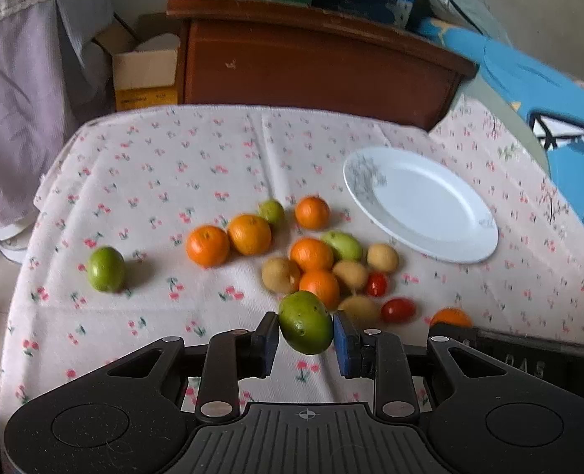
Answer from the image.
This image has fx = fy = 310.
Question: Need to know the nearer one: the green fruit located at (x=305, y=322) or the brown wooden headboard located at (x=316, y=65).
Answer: green fruit

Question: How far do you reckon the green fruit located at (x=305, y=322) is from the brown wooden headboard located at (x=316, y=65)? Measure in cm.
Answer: 39.7

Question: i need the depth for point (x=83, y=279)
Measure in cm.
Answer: 19.8

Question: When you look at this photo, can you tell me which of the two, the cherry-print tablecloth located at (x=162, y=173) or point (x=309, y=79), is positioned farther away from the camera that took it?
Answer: point (x=309, y=79)

